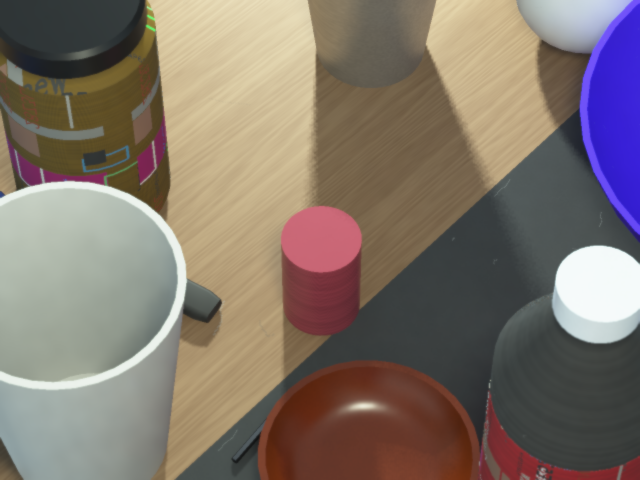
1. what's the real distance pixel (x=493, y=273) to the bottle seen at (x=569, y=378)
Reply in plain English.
Just about 19.8cm.
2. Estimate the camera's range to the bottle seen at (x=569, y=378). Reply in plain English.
It's roughly 70.0cm from the lens.
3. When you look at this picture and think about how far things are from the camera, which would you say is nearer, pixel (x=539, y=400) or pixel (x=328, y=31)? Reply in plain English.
pixel (x=539, y=400)
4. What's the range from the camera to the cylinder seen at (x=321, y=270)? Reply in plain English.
I'd say 83.8cm.
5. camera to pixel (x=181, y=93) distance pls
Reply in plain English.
The camera is 95.3cm from pixel (x=181, y=93).
